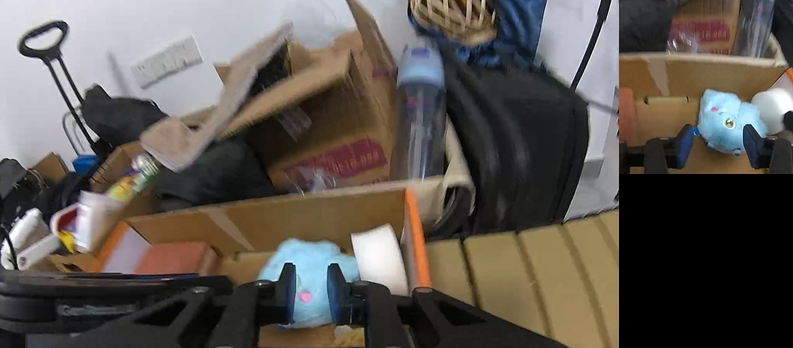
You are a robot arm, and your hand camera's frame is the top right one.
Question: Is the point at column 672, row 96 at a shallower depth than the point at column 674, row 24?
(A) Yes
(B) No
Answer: (A) Yes

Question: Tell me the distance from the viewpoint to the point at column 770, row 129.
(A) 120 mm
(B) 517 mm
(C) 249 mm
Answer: (C) 249 mm

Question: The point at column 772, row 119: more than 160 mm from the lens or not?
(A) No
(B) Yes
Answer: (B) Yes

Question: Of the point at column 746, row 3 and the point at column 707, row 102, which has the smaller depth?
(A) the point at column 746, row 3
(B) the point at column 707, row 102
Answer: (B) the point at column 707, row 102

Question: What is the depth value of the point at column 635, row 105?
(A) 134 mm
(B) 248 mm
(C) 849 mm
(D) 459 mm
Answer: (B) 248 mm

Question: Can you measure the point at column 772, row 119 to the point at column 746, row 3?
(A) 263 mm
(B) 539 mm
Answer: (A) 263 mm

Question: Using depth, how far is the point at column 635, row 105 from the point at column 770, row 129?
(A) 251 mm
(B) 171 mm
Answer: (B) 171 mm

